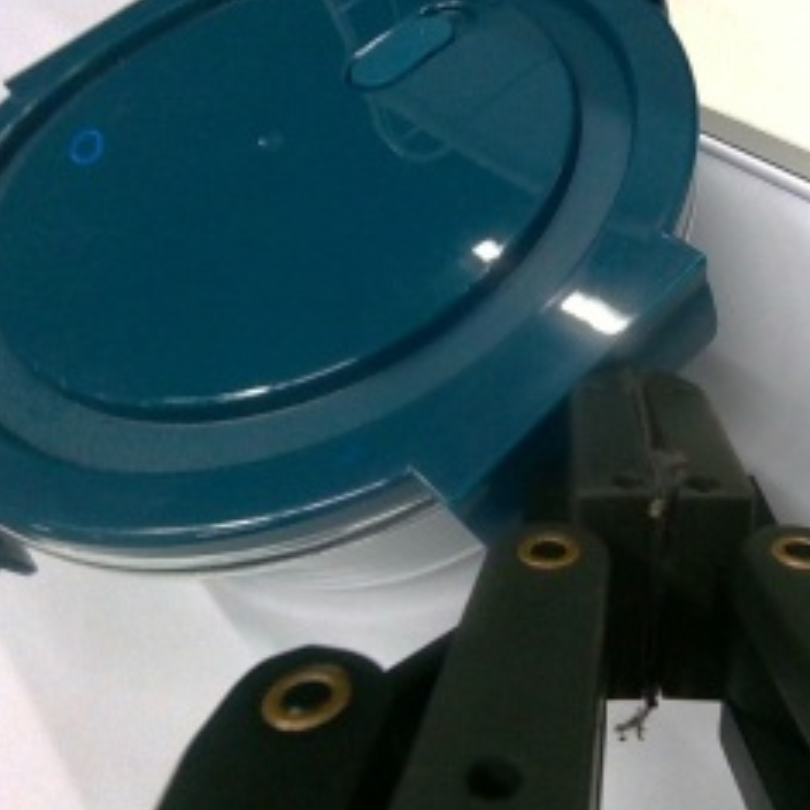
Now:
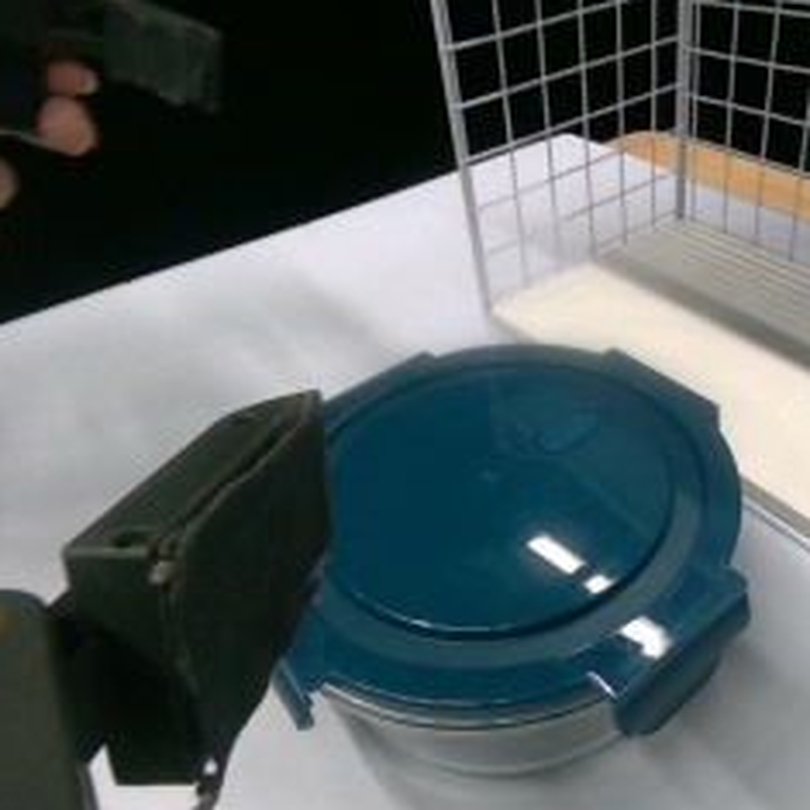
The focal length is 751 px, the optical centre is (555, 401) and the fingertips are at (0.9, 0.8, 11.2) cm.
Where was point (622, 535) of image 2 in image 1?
[493, 196]
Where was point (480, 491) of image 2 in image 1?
[255, 168]
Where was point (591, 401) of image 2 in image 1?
out of view
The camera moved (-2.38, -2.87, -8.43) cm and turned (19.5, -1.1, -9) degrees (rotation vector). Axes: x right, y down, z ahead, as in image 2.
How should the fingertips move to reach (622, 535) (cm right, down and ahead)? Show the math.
Match in image 1: (493, 196)
Lens distortion: small
Without the rotation = (493, 196) rotated by (-19.5, 1.1, 9) degrees = (521, 450)
Parallax in x = 521 - 622 = -101 px
Pixels from centre = 521 - 555 = -34 px
Depth = (focal length · move right - pixels from centre · move ahead) / parallax = (751 · (-2.38) - (-34) · (-8.43)) / (-101) = (-1787.38 - 286.62) / (-101) = -2074 / (-101) = 20.5 cm
Right of the camera = (x - centre x) · depth / focal length = (622 - 555) · 20.5 / 751 = 1.8 cm
Down from the camera = (y - centre y) · depth / focal length = (535 - 401) · 20.5 / 751 = 3.7 cm
From the fingertips = (right, down, depth) - fingertips = (1.8, 3.7, 20.5) - (0.9, 0.8, 11.2) = (0.9, 2.9, 9.3) cm
Would the fingertips close on that exact spot? no
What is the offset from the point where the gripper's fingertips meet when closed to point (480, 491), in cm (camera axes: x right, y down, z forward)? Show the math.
Match in image 1: (255, 168)
Lens distortion: small
Without the rotation = (255, 168) rotated by (-19.5, 1.1, 9) degrees = (305, 391)
Parallax in x = 305 - 480 = -175 px
Pixels from centre = 305 - 555 = -250 px
Depth = (focal length · move right - pixels from centre · move ahead) / parallax = (751 · (-2.38) - (-250) · (-8.43)) / (-175) = (-1787.38 - 2107.5) / (-175) = -3894.88 / (-175) = 22.3 cm
Right of the camera = (x - centre x) · depth / focal length = (480 - 555) · 22.3 / 751 = -2.2 cm
Down from the camera = (y - centre y) · depth / focal length = (491 - 401) · 22.3 / 751 = 2.7 cm
From the fingertips = (right, down, depth) - fingertips = (-2.2, 2.7, 22.3) - (0.9, 0.8, 11.2) = (-3.1, 1.9, 11.1) cm
Would the fingertips close on that exact spot? no
